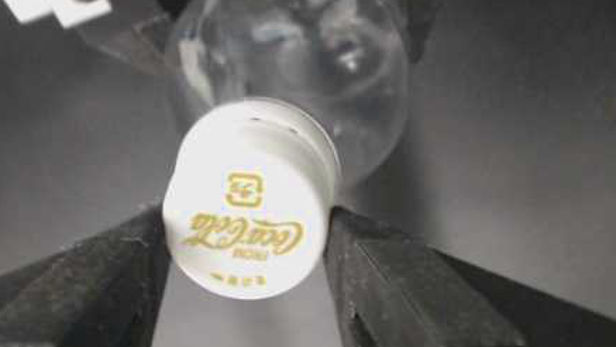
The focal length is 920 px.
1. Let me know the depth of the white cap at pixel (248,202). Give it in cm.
Somewhere near 15.5 cm.
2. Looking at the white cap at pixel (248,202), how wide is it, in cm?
About 2.8 cm across.
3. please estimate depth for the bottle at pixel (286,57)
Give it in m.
0.207 m or so.
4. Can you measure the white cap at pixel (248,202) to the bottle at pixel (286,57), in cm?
I get 6.3 cm.
